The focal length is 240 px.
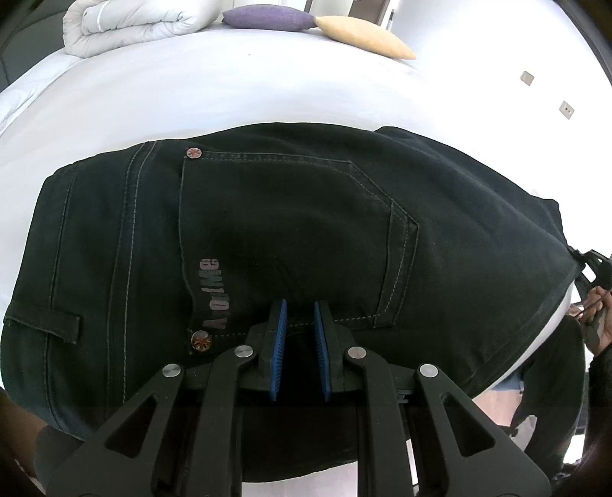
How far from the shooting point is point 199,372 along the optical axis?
7.1 cm

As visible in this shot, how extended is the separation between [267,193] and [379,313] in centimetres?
10.0

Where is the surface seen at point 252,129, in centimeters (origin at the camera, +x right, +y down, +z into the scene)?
(-4.1, -9.9, 17.0)

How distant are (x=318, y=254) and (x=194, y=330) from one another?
0.262 feet

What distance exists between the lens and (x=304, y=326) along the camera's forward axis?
0.381ft

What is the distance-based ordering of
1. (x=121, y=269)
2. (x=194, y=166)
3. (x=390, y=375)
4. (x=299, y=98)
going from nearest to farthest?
(x=390, y=375), (x=121, y=269), (x=194, y=166), (x=299, y=98)

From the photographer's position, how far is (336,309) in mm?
127

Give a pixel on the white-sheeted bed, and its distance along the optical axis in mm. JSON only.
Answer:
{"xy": [229, 88], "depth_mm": 206}

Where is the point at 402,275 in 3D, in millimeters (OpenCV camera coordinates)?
(63, 15, 142)

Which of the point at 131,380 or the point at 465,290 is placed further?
the point at 465,290

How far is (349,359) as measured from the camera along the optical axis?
7.7 cm

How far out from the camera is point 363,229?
0.148m

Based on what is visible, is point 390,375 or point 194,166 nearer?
point 390,375

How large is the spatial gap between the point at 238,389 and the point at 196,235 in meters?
0.088

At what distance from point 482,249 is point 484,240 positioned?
0.54 inches

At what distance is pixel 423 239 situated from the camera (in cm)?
15.6

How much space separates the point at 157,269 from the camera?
111 mm

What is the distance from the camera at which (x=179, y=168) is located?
5.51 inches
